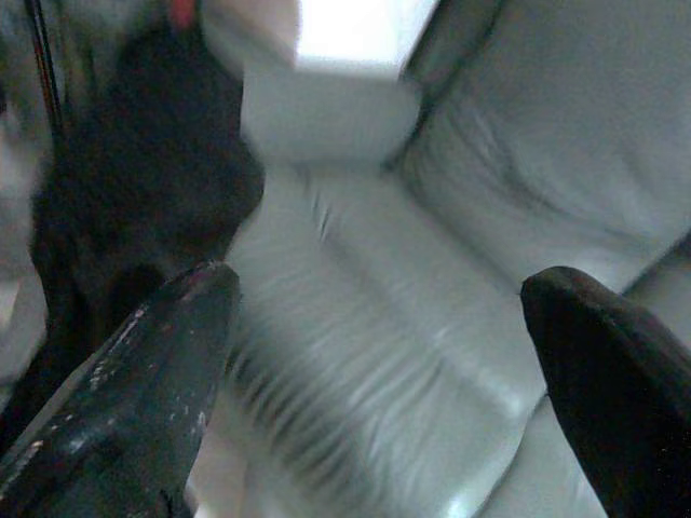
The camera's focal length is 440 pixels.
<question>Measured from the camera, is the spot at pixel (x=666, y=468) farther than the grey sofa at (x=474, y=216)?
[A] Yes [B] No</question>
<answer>B</answer>
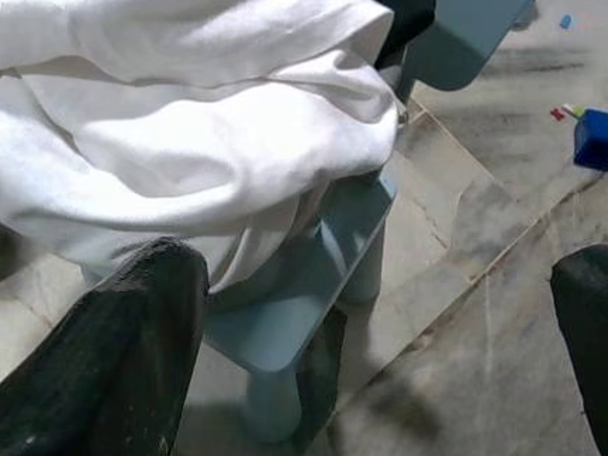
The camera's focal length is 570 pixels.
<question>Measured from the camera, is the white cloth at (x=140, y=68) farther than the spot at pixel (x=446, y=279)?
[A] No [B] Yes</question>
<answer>A</answer>
